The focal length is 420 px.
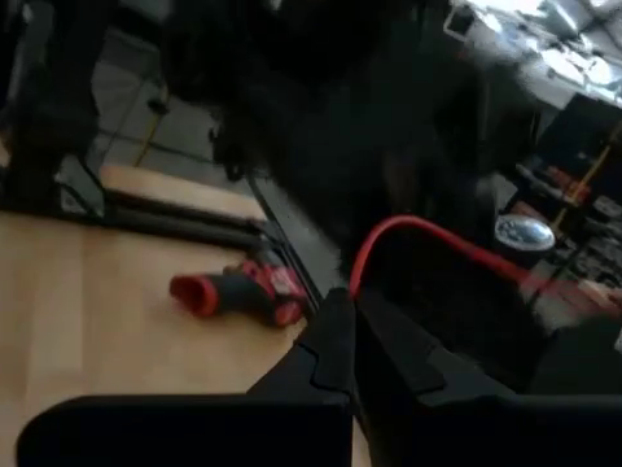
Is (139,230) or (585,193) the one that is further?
(585,193)

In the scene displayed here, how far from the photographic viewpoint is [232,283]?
1.740 feet

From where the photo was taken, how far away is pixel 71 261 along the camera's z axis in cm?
48.5

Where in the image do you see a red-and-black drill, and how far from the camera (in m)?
(241, 295), 0.533 m

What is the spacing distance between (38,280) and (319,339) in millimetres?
468

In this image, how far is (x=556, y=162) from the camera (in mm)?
2398

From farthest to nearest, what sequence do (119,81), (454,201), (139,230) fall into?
(119,81) > (139,230) > (454,201)

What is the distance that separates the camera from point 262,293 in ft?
1.79

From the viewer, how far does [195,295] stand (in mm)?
509

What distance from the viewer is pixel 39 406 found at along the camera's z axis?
1.128 feet

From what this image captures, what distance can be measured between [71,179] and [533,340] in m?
0.57

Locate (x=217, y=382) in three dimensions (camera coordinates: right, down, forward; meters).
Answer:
(-0.102, 0.160, 0.452)

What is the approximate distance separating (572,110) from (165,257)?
261.7cm

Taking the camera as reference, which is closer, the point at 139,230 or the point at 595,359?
the point at 595,359

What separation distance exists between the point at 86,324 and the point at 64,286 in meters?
0.06

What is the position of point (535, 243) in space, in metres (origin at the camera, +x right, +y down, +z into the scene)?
(0.467, 0.020, 0.869)

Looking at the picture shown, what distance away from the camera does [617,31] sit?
4050 mm

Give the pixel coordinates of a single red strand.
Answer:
(410, 221)

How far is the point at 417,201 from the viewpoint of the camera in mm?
157
